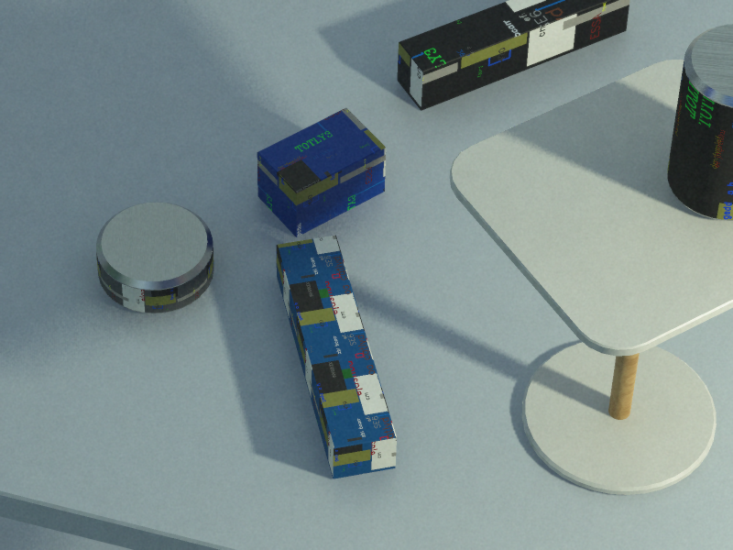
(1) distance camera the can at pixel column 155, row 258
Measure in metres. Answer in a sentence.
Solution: That's 1.97 m.
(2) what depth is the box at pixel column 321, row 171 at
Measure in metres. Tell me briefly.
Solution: Estimated at 2.01 m.
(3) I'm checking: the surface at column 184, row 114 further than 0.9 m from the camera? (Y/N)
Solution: Y
